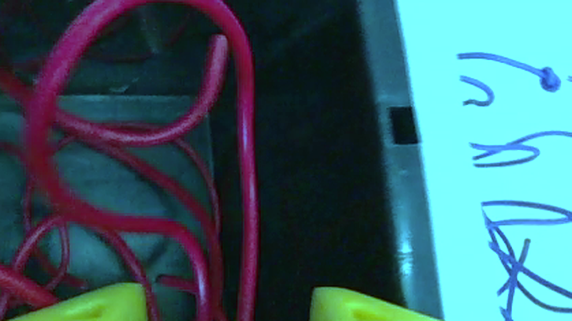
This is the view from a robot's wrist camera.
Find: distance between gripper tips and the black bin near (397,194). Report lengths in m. 0.036m
